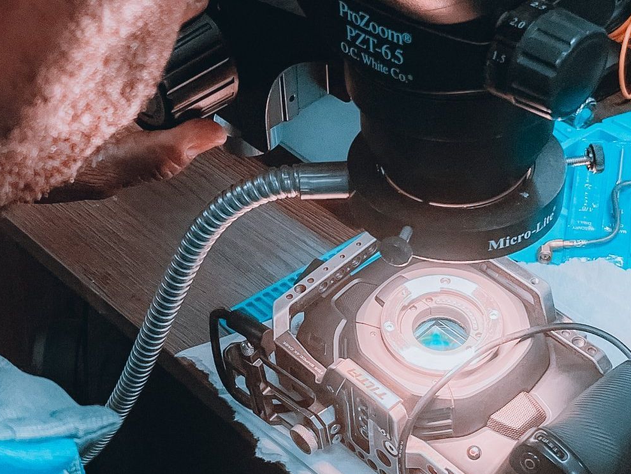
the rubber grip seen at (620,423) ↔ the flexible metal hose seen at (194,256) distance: 152 millimetres
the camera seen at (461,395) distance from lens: 379 millimetres
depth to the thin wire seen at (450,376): 369 millimetres
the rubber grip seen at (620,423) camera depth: 353 millimetres
